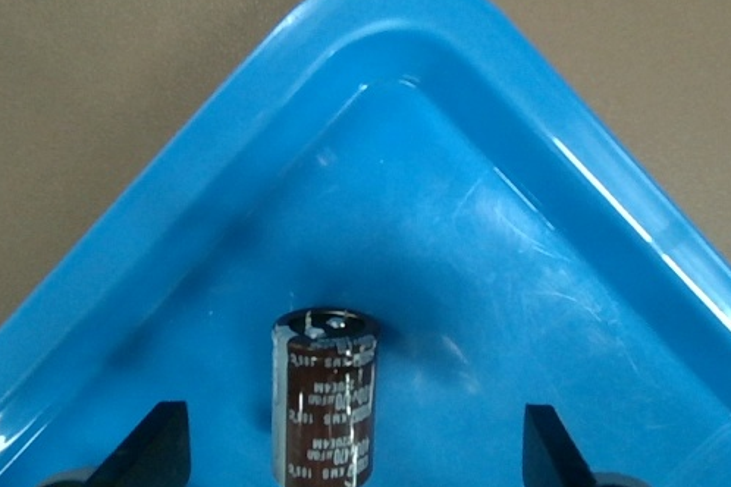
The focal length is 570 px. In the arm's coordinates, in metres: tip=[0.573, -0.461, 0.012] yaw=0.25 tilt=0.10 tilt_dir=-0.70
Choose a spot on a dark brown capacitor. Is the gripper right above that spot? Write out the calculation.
Dark brown capacitor: pixel (326, 412)
Where the gripper would land: (356, 435)
Error right in the image ≈ -0.007 m
Error up in the image ≈ 0.013 m
Image right, in the arm's axes = (cos(yaw), sin(yaw)) = (cos(0.25), sin(0.25)) = (0.969, 0.247)
Image up, in the arm's axes = (-sin(yaw), cos(yaw)) = (-0.247, 0.969)
Move = error right * image right + error up * image up = -0.007 * (0.969, 0.247) + 0.013 * (-0.247, 0.969) = (-0.010, 0.011) m
Target = tip + move = (0.573, -0.461) + (-0.010, 0.011) = (0.563, -0.450) m
Distance to move = sqrt((-0.010)^2 + 0.011^2) = 0.015 m
Lined up (within 0.02 m)? 0.015 < 0.02, so yes
